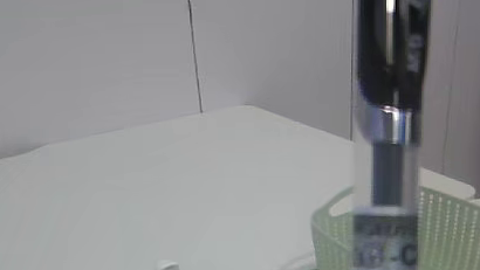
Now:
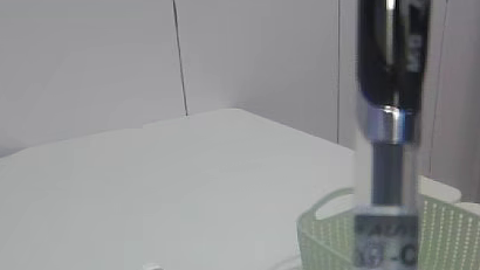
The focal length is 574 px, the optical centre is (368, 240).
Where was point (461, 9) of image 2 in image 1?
[475, 5]
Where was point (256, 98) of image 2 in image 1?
[270, 95]
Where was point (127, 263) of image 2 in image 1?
[142, 259]
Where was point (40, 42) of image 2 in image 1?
[56, 41]
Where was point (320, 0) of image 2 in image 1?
out of view
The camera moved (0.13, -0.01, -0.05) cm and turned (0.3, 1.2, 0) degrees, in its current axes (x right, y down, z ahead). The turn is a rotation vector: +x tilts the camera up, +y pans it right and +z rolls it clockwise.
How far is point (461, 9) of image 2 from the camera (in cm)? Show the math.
In image 1: (475, 5)
Lens distortion: small
With the camera's turn undone = (475, 5) rotated by (-0.3, -1.2, 0) degrees = (462, 9)
Parallax in x = 462 − 461 = 1 px, too small to triangulate
Depth by eye ≈ 154.2 cm
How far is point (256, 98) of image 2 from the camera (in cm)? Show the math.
In image 1: (270, 95)
Lens distortion: small
With the camera's turn undone = (270, 95) rotated by (-0.3, -1.2, 0) degrees = (258, 98)
Parallax in x = 258 − 256 = 2 px, too small to triangulate
Depth by eye ≈ 119.6 cm
